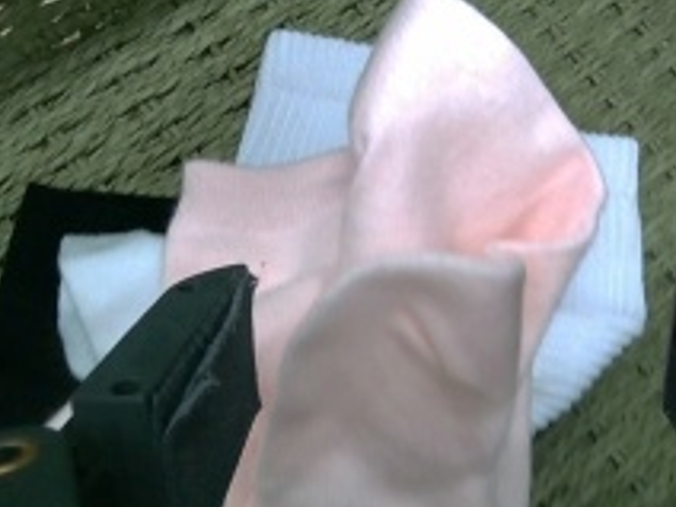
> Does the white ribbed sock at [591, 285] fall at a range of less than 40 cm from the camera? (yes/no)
yes
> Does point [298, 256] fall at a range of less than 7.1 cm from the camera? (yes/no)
no
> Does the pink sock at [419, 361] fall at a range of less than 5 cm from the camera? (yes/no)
no
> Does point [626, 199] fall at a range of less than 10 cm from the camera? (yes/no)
no
